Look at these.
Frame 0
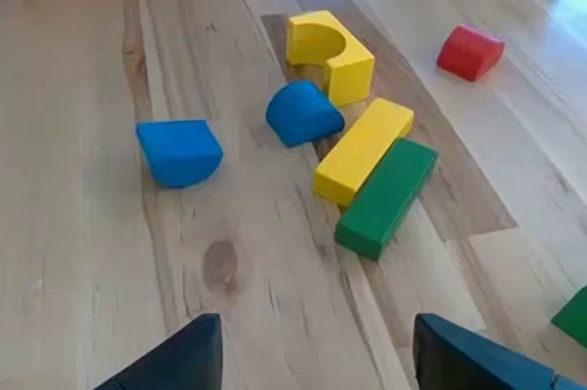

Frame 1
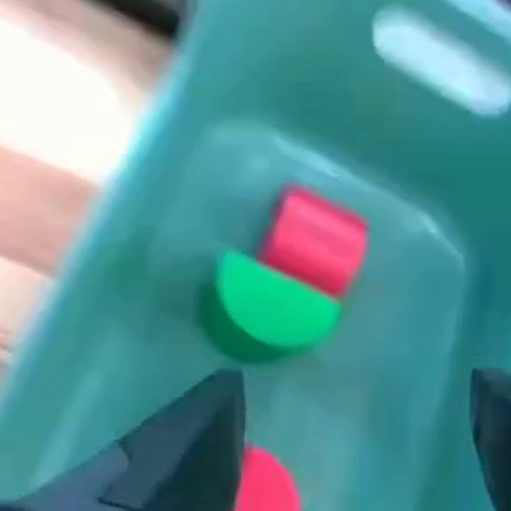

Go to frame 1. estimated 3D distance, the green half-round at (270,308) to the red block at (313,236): 3.0 centimetres
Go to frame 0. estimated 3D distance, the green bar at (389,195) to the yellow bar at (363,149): 3.4 centimetres
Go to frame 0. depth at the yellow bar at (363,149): 26.7 centimetres
